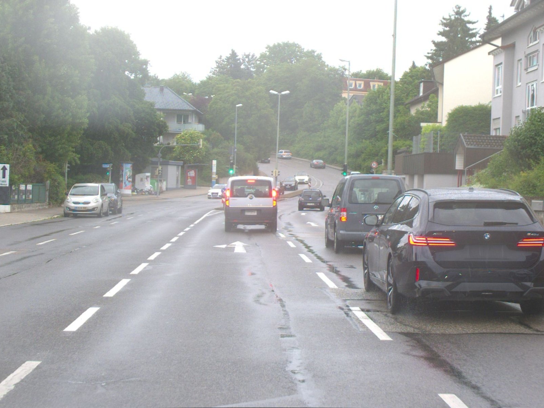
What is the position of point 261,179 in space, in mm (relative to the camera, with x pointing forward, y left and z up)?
(37852, 334, 781)

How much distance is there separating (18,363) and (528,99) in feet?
166

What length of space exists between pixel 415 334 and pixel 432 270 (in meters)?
0.71

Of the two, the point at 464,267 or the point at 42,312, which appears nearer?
the point at 464,267

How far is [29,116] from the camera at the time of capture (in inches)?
2235

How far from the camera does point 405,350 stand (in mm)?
10868

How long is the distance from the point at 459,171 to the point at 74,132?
69.8 feet

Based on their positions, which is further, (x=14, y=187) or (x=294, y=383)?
(x=14, y=187)

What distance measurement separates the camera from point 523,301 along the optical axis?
1270 centimetres

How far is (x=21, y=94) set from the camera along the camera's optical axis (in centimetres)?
5882

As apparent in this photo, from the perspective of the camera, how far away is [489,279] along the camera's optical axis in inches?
496

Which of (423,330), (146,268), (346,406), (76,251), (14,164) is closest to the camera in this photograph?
(346,406)

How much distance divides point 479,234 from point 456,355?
2370mm

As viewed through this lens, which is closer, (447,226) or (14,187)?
(447,226)

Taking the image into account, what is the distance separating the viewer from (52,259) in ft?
74.7

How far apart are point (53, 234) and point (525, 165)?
55.8 feet

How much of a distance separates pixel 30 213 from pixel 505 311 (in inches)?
1551

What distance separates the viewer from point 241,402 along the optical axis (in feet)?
26.8

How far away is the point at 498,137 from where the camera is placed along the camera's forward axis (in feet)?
180

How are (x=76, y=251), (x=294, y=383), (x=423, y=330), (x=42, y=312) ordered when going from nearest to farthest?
(x=294, y=383)
(x=423, y=330)
(x=42, y=312)
(x=76, y=251)

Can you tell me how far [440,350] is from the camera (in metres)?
12.6

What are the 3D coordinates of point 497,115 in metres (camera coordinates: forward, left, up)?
(62.54, -12.06, 4.72)

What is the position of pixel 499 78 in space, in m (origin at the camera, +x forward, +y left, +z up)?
(71.81, -13.98, 7.65)
